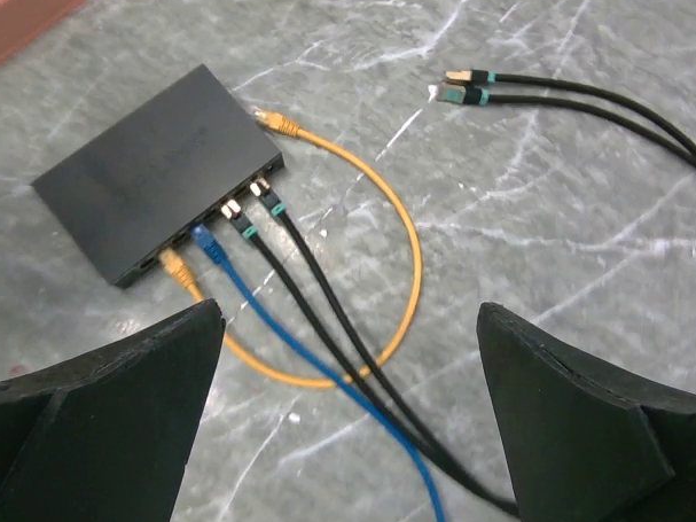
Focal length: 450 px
**Question:** Need depth of the spot at column 205, row 22 from the camera. Report lengths in meters. A rough figure will do. Leave out the unit.
**Answer:** 0.39

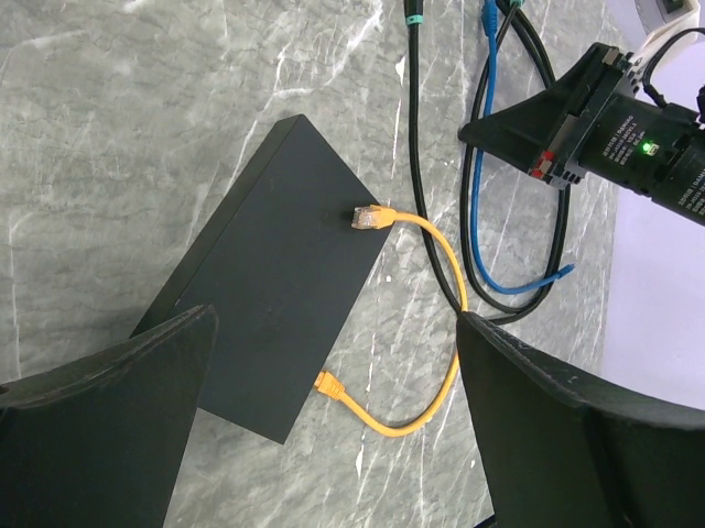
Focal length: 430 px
**Question:** Need depth of the spot at column 62, row 337 from the camera. Report lengths in meters. A rough figure will do. Leave out the unit.
**Answer:** 0.19

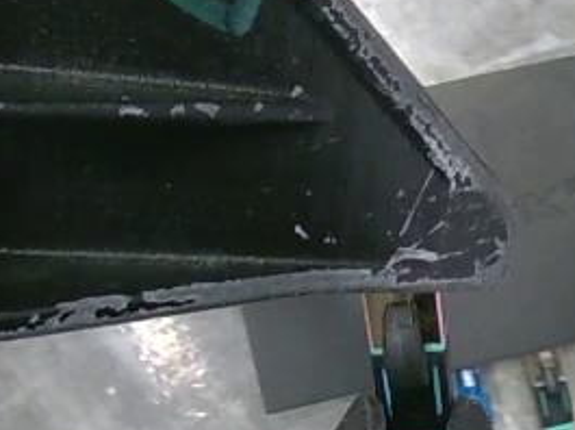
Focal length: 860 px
**Question:** Need depth of the spot at column 226, row 205 from the camera. Report lengths in meters. A rough figure will do. Leave out the unit.
**Answer:** 0.11

